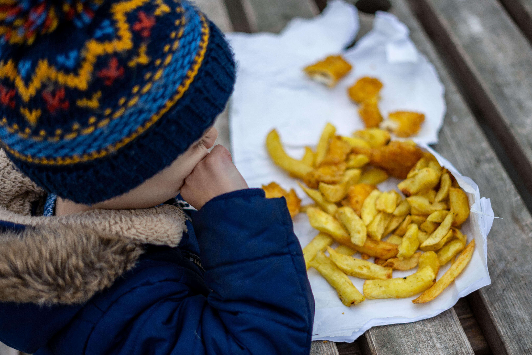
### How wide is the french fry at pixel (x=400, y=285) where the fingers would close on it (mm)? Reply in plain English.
Something like 19 millimetres.

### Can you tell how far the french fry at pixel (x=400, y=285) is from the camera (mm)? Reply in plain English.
Looks like 488 millimetres.

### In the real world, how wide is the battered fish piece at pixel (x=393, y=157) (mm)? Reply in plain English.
38 millimetres or so.

